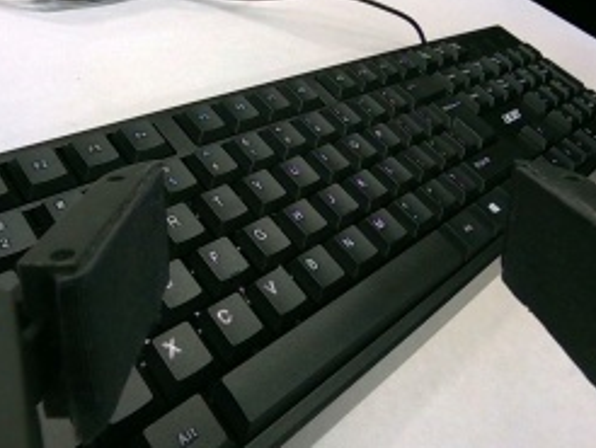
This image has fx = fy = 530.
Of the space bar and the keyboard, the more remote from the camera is the keyboard.
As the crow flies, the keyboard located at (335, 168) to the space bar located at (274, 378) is 93 millimetres.
